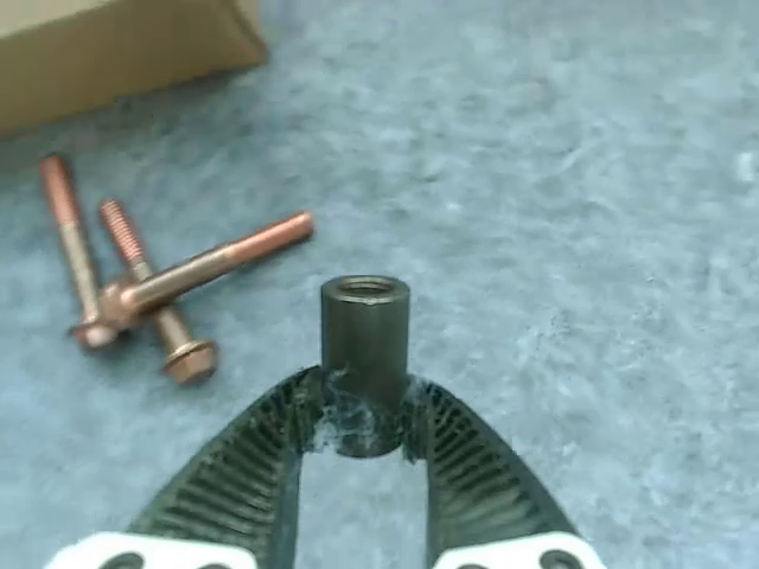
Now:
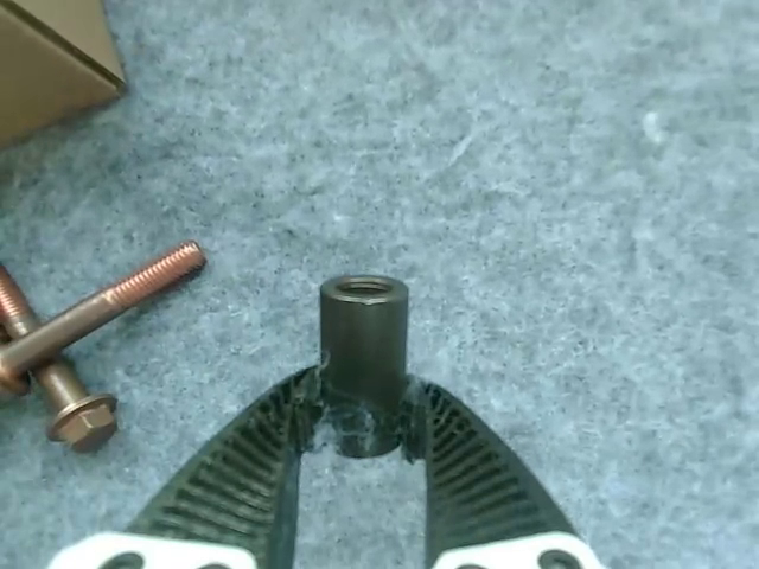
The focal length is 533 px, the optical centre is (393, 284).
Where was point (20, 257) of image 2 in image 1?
[148, 201]
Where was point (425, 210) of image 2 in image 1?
[528, 210]
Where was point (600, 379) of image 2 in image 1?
[659, 382]
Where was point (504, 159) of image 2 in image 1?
[607, 175]
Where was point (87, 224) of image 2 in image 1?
[214, 179]
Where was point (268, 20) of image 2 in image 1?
[411, 13]
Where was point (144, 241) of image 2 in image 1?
[264, 202]
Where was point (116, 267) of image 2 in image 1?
[237, 222]
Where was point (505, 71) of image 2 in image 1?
[620, 95]
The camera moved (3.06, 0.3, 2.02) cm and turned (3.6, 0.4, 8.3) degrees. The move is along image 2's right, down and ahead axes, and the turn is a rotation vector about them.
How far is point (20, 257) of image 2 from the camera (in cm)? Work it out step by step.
Match in image 1: (148, 201)
Lens distortion: small
Without the rotation = (148, 201) rotated by (-3.6, -0.4, -8.3) degrees = (138, 271)
Disparity in x = 138 − 20 = 118 px
Pixels from centre = 138 − 393 = -255 px
Depth = (focal length × move right − pixels from centre × move ahead) / disparity = (533 × 3.06 − (-255) × 2.02) / 118 = (1630.98 − (-515.1)) / 118 = 2146.08 / 118 = 18.2 cm
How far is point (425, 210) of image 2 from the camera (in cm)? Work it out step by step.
Match in image 1: (528, 210)
Lens distortion: small
Without the rotation = (528, 210) rotated by (-3.6, -0.4, -8.3) degrees = (513, 226)
Disparity in x = 513 − 425 = 88 px
Pixels from centre = 513 − 393 = 120 px
Depth = (focal length × move right − pixels from centre × move ahead) / disparity = (533 × 3.06 − 120 × 2.02) / 88 = (1630.98 − 242.4) / 88 = 1388.58 / 88 = 15.8 cm
